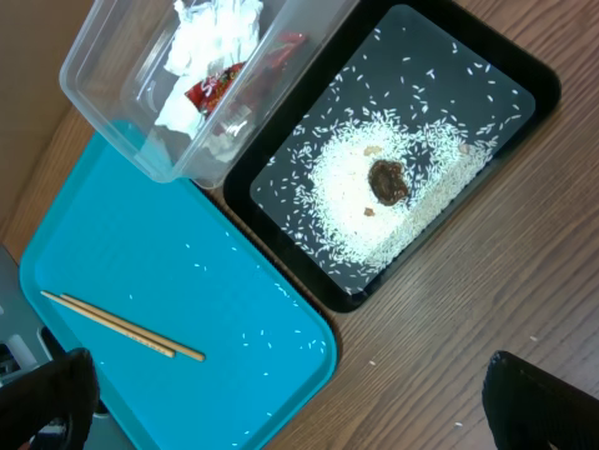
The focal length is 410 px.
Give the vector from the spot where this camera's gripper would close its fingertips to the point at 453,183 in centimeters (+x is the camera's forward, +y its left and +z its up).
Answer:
(28.2, -14.5, 7.3)

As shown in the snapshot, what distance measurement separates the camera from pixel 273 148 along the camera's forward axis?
437 millimetres

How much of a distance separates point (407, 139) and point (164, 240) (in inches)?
11.99

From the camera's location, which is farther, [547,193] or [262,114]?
[262,114]

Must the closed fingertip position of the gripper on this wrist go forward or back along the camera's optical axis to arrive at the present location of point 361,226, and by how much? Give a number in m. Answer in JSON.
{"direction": "forward", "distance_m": 0.313}

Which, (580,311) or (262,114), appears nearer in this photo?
(580,311)

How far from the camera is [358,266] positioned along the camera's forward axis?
0.411 m

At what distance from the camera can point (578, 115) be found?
1.122ft

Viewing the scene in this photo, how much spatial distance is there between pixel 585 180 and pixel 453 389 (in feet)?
0.717

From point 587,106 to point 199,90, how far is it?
1.121ft

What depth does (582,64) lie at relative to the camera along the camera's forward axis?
0.339 metres

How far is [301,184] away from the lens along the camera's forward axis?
0.429 meters

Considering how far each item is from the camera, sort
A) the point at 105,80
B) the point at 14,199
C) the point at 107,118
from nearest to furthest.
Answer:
the point at 107,118 < the point at 105,80 < the point at 14,199

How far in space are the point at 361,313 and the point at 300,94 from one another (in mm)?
232

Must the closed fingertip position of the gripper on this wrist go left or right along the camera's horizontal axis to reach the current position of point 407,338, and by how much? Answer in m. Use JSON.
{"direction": "right", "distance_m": 0.108}

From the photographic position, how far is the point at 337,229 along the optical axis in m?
0.417

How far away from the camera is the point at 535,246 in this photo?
35.7 cm

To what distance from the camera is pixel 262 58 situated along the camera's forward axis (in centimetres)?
34.2

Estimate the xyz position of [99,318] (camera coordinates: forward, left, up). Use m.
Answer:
(0.530, 0.267, -0.124)

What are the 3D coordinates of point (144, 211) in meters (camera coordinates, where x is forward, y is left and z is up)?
(0.501, 0.194, 0.017)

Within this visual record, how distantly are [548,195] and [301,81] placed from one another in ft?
0.824

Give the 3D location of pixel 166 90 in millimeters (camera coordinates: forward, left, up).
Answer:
(472, 157, 158)

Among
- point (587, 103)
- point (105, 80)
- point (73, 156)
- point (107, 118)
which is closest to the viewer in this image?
point (587, 103)

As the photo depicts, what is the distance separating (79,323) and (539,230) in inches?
22.11

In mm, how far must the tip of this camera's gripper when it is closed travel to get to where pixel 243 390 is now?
401

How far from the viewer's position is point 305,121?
1.394 ft

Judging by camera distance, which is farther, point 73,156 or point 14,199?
point 14,199
